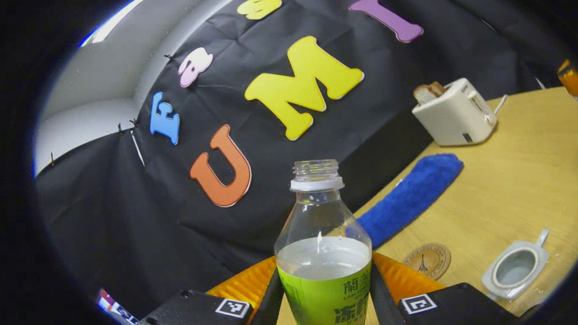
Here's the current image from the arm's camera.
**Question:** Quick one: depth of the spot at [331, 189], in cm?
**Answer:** 9.9 cm.

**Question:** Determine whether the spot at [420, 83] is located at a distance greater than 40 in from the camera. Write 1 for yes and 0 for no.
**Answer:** 0

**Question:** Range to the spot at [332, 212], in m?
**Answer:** 0.097 m.

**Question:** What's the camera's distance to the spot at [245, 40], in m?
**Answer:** 0.596 m.

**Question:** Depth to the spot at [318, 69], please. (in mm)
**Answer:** 526 mm.

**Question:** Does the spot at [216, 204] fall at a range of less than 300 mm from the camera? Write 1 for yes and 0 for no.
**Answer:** 0

